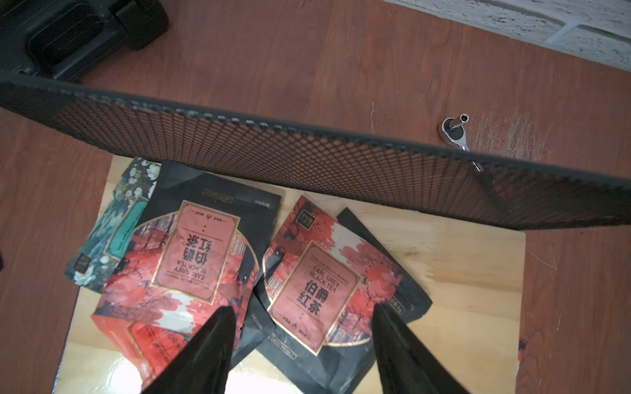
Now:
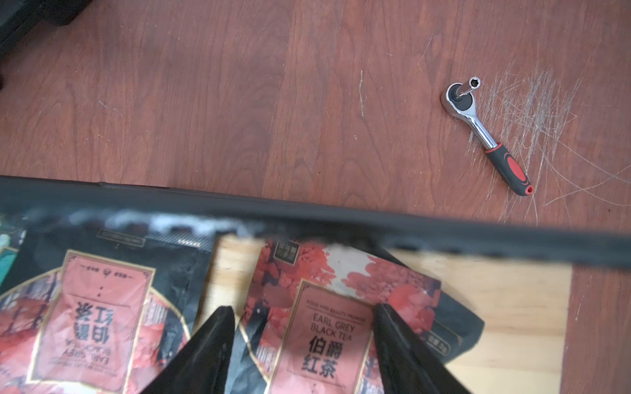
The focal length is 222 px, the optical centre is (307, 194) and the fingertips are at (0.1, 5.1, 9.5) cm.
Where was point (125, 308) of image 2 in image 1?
[219, 241]
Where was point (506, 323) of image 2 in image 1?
[479, 279]
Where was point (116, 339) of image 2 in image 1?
[211, 262]
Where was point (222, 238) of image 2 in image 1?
[282, 203]
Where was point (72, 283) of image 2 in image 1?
[185, 221]
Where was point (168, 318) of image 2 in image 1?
[246, 252]
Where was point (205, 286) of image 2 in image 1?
[269, 235]
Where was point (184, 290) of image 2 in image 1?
[257, 234]
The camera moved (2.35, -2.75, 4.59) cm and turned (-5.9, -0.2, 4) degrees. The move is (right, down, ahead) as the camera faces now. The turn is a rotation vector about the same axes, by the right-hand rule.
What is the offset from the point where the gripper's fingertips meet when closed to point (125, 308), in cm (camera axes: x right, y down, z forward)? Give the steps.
Same point in image 1: (219, 241)
Lens distortion: small
Corrected for the turn = (219, 241) rotated by (5.9, 0.2, -4) degrees = (224, 223)
Shift in x = 224 − 125 = 99 px
Pixels from centre = 224 − 307 = -83 px
Depth = (focal length × move right − pixels from centre × move ahead) ÷ shift = (222 × 2.35 − (-83) × 4.59) ÷ 99 = (521.7 − (-380.97)) ÷ 99 = 902.67 ÷ 99 = 9.1 cm
Right of the camera ≈ -7.5 cm
Down from the camera ≈ 4.4 cm
From the fingertips = (right, down, depth) − fingertips = (-7.5, 4.4, 9.1) − (0.1, 5.1, 9.5) = (-7.6, -0.7, -0.4) cm
Between the fingers? no
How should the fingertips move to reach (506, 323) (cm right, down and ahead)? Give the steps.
Same point in image 1: (479, 279)
Lens distortion: small
Corrected for the turn = (479, 279) rotated by (5.9, 0.2, -4) degrees = (480, 242)
Shift in y = 242 − 323 = -81 px
Pixels from centre = 242 − 194 = 48 px
Depth = (focal length × move down − pixels from centre × move ahead) ÷ shift = (222 × (-2.75) − 48 × 4.59) ÷ (-81) = (-610.5 − 220.32) ÷ (-81) = -830.82 ÷ (-81) = 10.3 cm
Right of the camera ≈ 9.3 cm
Down from the camera ≈ 5.6 cm
From the fingertips = (right, down, depth) − fingertips = (9.3, 5.6, 10.3) − (0.1, 5.1, 9.5) = (9.2, 0.5, 0.8) cm
Between the fingers? no
